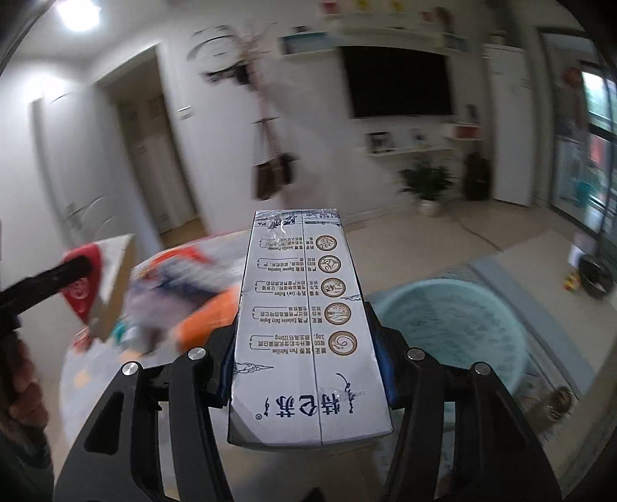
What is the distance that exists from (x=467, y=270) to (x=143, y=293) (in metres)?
0.940

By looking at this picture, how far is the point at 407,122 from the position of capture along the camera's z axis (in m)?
1.686

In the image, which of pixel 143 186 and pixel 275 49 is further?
pixel 143 186

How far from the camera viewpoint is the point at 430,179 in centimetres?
167.1

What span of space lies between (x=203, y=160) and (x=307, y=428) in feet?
6.339

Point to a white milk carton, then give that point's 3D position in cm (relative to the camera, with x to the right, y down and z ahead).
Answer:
(304,328), at (-0.1, 3.1, 9.2)

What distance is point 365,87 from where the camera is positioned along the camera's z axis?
1458 mm

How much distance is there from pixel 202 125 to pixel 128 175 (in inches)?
41.93

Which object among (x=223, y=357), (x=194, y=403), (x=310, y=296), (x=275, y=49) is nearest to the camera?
(x=194, y=403)

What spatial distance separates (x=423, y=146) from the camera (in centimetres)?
176.7

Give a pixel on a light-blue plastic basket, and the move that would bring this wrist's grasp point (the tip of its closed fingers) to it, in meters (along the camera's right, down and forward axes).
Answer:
[454, 328], offset (0.304, 0.124, 0.278)

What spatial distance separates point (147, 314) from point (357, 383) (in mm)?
313

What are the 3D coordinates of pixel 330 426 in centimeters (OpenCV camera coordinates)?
(0.7, 5.6, 6.2)

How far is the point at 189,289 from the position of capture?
10.59 inches

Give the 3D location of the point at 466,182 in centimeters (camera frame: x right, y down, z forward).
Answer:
(163.6, -71.9, 198.5)

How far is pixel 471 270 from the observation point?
724 mm

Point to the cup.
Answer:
(86,286)

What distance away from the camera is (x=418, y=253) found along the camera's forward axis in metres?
1.512

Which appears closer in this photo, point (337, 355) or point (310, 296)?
point (337, 355)

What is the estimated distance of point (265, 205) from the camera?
189.1 cm
